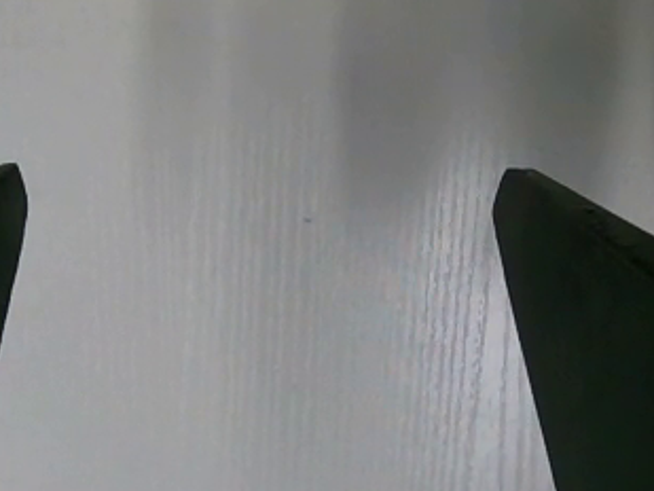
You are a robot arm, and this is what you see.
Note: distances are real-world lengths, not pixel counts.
- d(point (92, 214), point (337, 487)): 13 cm.
- point (92, 214) range from camera: 29 cm.
- distance from camera to point (633, 24): 23 cm.
